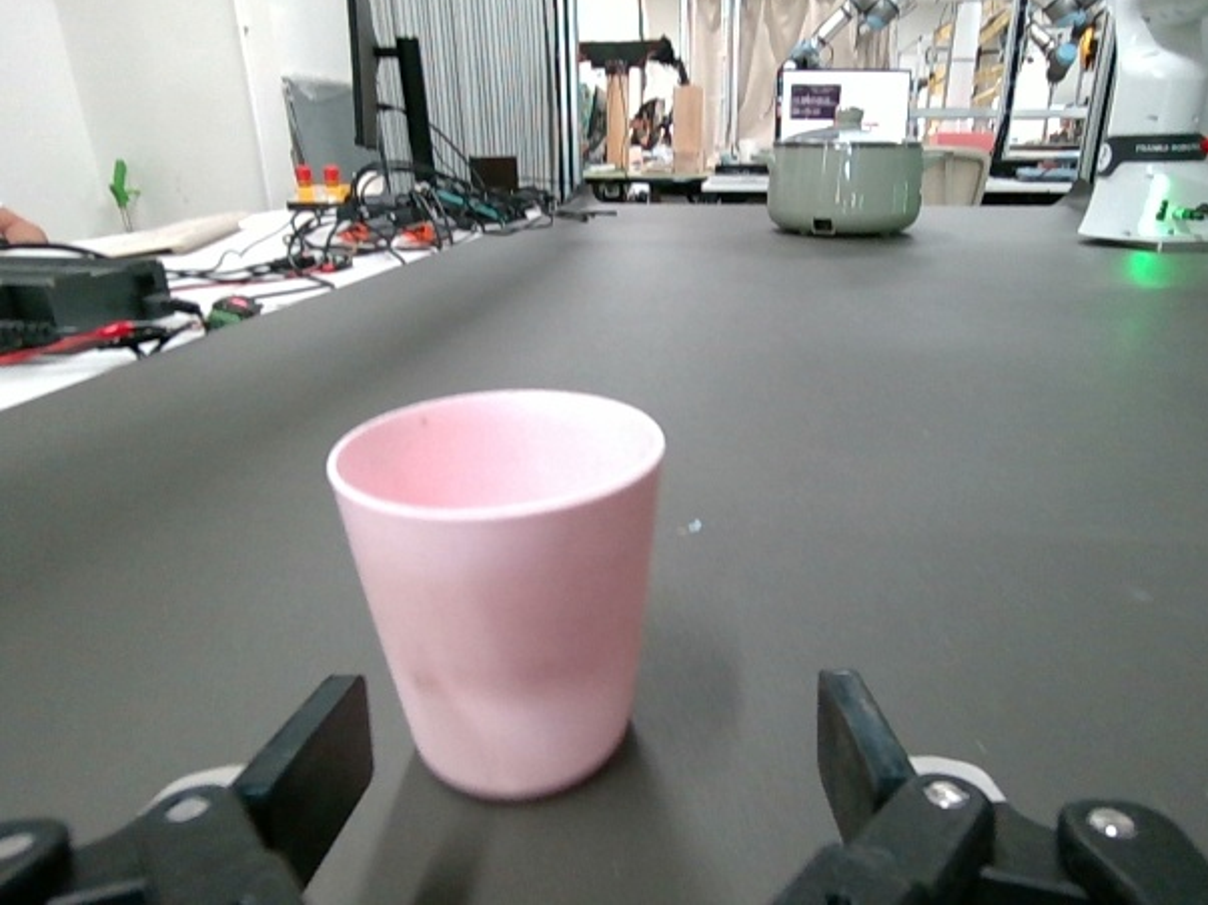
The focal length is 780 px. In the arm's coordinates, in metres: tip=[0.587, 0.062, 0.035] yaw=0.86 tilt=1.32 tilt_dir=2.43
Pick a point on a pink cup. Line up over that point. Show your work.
Pink cup: at (513, 613)
Going straight down, the gripper lands at: (605, 839)
Error right in the image: about -0.015 m
Error up in the image: about 0.003 m
Image right, in the arm's axes = (cos(yaw), sin(yaw)) = (cos(0.86), sin(0.86)) = (0.652, 0.758)
Image up, in the arm's axes = (-sin(yaw), cos(yaw)) = (-0.758, 0.652)
Move = error right * image right + error up * image up = -0.015 * (0.652, 0.758) + 0.003 * (-0.758, 0.652) = (-0.012, -0.009) m
Goal = tip + move = (0.587, 0.062) + (-0.012, -0.009) = (0.575, 0.053) m
Length of the move = sqrt((-0.012)^2 + (-0.009)^2) = 0.015 m
Lined up to begin with (within 0.02 m)? 0.015 < 0.02, so yes
